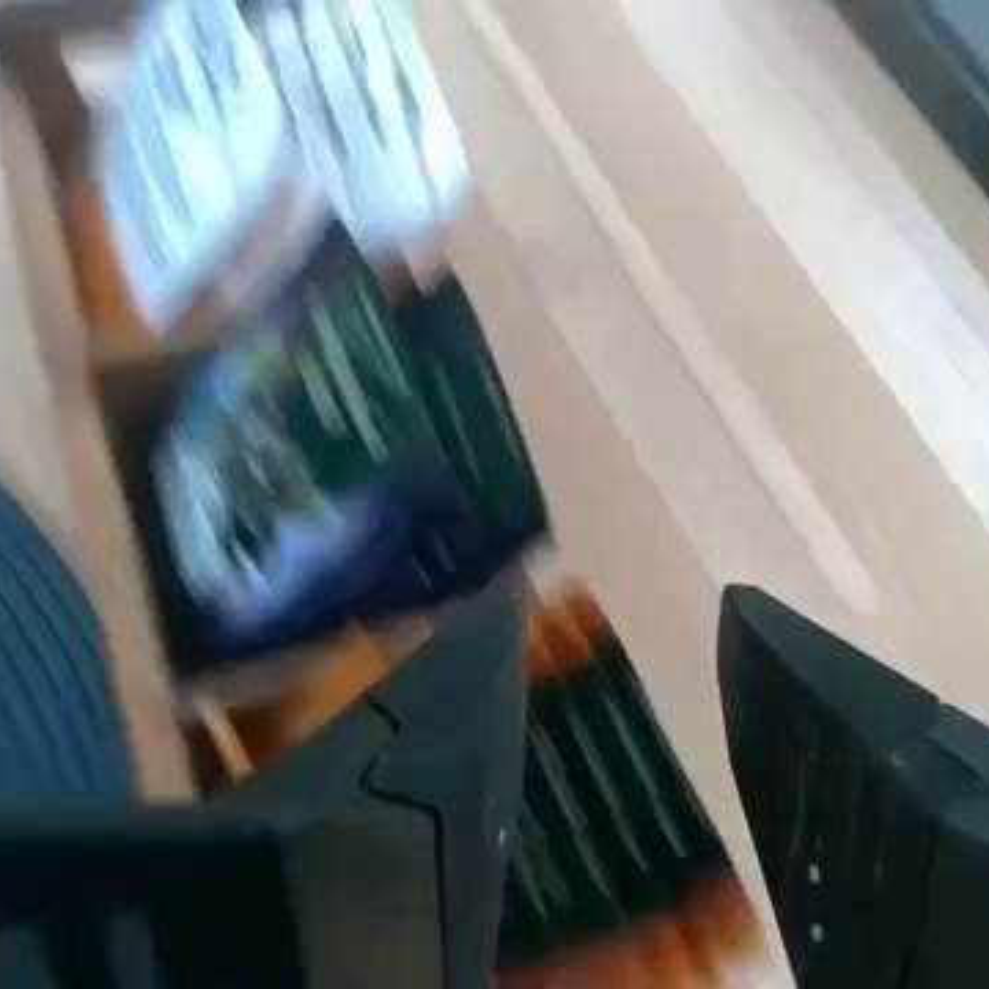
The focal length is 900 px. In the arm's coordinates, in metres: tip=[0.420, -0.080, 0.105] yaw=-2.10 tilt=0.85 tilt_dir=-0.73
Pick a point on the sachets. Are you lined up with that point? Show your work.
Sachets: pixel (325, 451)
Where the gripper would land if lowered vertically: (553, 716)
Offset right in the image ≈ -0.041 m
Offset up in the image ≈ 0.050 m
Image right, in the arm's axes = (cos(yaw), sin(yaw)) = (cos(-2.10), sin(-2.10)) = (-0.505, -0.863)
Image up, in the arm's axes = (-sin(yaw), cos(yaw)) = (0.863, -0.505)
Move = offset right × image right + offset up × image up = -0.041 × (-0.505, -0.863) + 0.050 × (0.863, -0.505) = (0.064, 0.010) m
New position = tip + move = (0.420, -0.080) + (0.064, 0.010) = (0.484, -0.070) m
Length of the move = √(0.064² + 0.010²) = 0.065 m
Lined up (within 0.02 m)? 0.065 ≥ 0.02, so no
